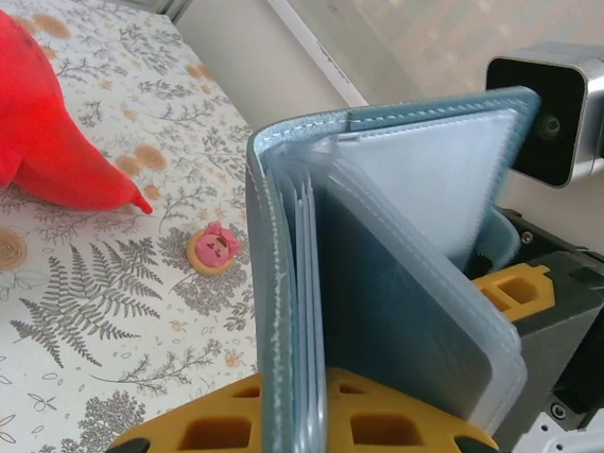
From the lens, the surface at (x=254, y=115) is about 82.0 centimetres away.
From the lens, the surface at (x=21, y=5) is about 48.6 centimetres away.
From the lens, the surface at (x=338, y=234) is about 8.7 centimetres away.
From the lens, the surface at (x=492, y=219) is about 16.3 centimetres away.
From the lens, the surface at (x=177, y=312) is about 40.1 centimetres away.
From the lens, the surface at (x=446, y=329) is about 6.9 centimetres away.
